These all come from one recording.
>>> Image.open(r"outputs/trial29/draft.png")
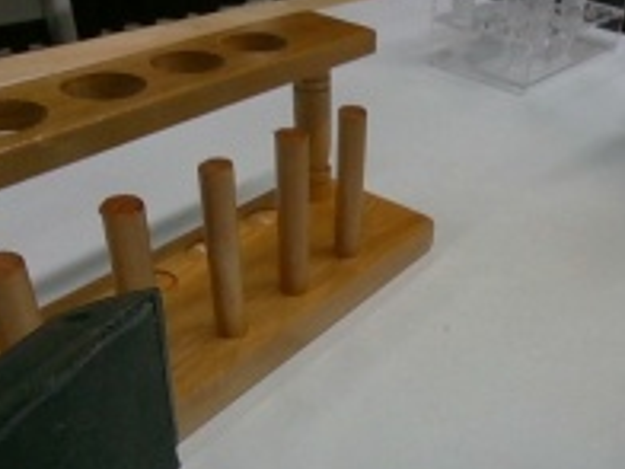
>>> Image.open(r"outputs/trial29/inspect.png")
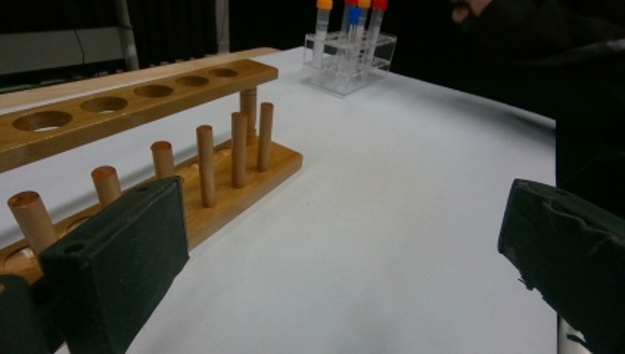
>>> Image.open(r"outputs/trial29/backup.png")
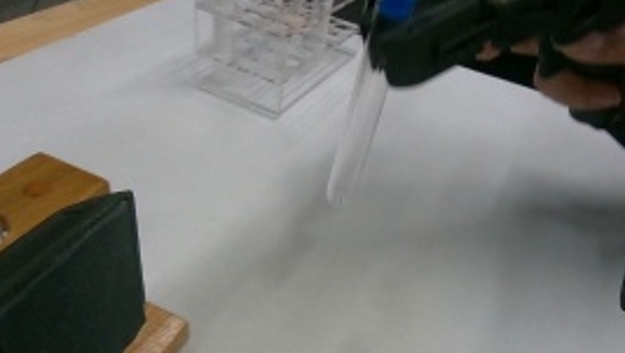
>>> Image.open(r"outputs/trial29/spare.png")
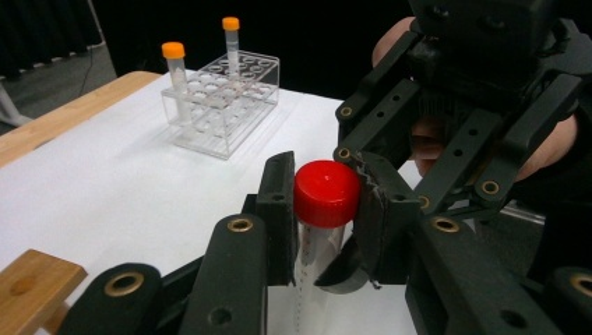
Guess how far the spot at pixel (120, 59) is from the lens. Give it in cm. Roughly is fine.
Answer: 134 centimetres
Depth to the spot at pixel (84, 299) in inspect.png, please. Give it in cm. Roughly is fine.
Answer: 5 centimetres
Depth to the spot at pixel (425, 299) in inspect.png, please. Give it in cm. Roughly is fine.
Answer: 20 centimetres
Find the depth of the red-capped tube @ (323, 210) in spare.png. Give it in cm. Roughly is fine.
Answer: 8 centimetres
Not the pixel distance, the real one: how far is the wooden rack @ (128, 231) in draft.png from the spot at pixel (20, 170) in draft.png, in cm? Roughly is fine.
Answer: 3 centimetres
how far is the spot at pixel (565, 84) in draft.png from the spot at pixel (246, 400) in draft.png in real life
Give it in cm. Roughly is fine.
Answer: 36 centimetres
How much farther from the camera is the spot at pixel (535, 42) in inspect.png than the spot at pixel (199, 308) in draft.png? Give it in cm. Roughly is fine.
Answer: 17 centimetres
